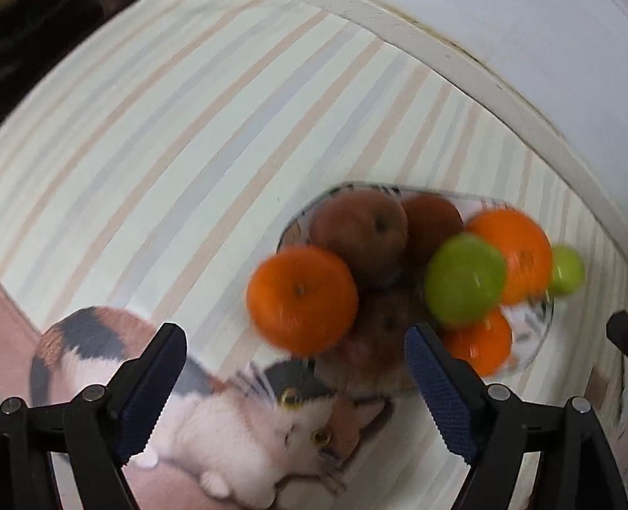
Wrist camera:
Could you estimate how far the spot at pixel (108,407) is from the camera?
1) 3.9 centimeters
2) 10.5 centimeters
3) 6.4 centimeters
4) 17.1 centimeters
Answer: 3
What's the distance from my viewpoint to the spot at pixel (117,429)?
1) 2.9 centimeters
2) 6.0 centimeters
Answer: 2
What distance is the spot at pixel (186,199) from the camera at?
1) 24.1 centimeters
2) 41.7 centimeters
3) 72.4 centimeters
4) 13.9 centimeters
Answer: 1
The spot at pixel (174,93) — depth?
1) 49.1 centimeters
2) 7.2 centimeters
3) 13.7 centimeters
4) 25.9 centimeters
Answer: 4
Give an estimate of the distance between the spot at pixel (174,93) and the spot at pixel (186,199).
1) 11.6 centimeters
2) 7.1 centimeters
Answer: 1
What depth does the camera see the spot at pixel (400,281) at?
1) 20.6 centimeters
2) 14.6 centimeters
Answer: 1
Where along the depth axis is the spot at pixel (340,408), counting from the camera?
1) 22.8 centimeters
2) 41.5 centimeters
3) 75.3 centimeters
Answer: 1
